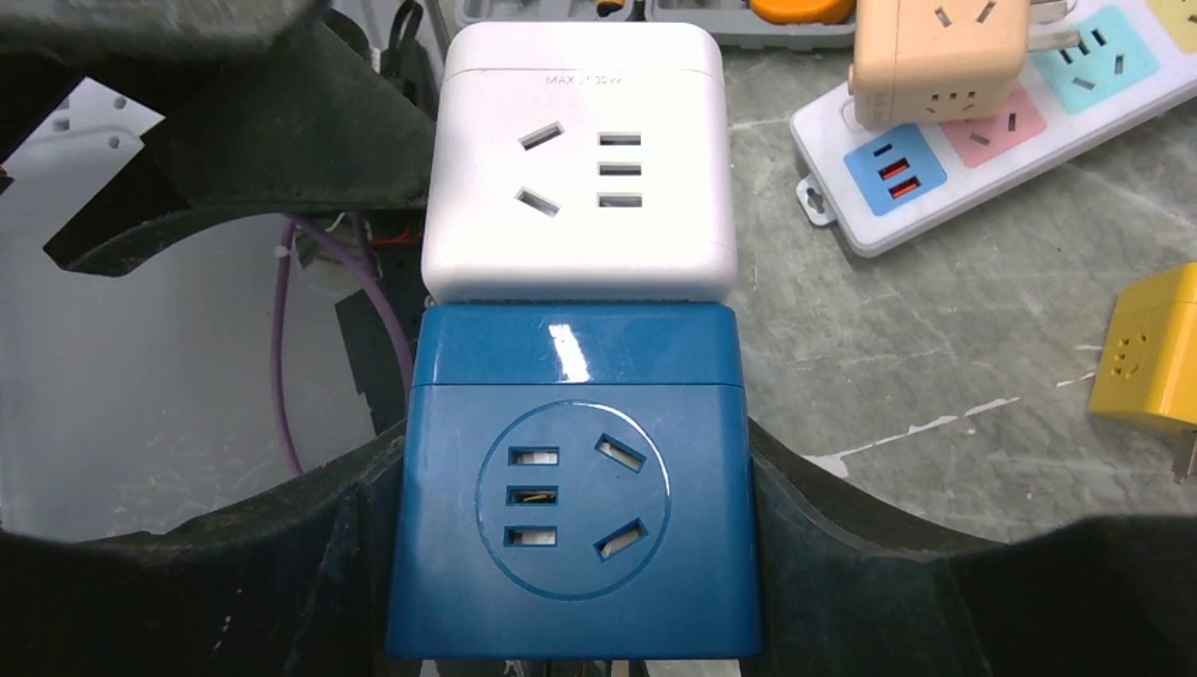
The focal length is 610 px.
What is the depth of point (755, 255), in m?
0.331
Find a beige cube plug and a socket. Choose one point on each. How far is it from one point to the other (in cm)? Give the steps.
Beige cube plug: pixel (940, 48), depth: about 22.2 cm
Socket: pixel (1090, 71), depth: about 25.2 cm
Difference across the image: about 7.9 cm
Depth difference = 25.2 - 22.2 = 3.0 cm
Total distance = sqrt(difference across the image^2 + depth difference^2) = sqrt(7.9^2 + 3.0^2) = 8.5 cm
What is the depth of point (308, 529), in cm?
7.4
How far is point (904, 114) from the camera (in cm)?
26.1
